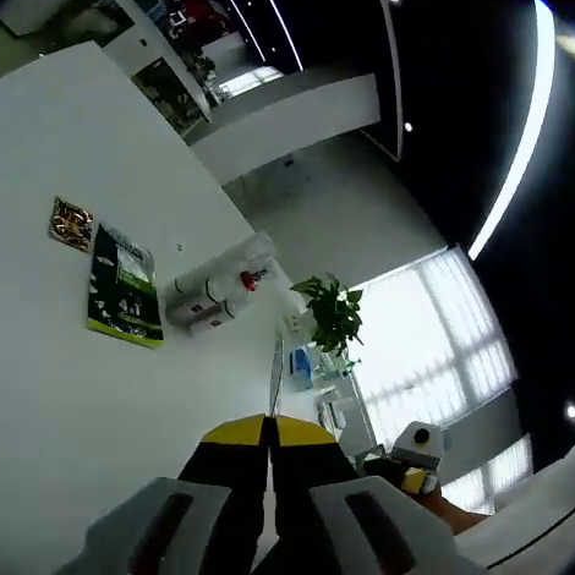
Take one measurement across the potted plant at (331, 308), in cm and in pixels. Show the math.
Physical size ≈ 33.8 cm
Edges: (325, 282), (341, 352)
Apparent size = √((341 − 325)² + (352 − 282)²) = 72 px
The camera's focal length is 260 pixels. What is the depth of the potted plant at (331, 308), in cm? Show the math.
Depth = focal length × physical size ÷ apparent size = 260 × 33.8 ÷ 72 = 122.1 cm
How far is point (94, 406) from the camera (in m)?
0.19
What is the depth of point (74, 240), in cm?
23.2
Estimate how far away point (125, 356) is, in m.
0.26
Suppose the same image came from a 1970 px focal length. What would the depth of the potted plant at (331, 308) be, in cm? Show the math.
Depth = focal length × physical size ÷ apparent size = 1970 × 33.8 ÷ 72 = 924.8 cm
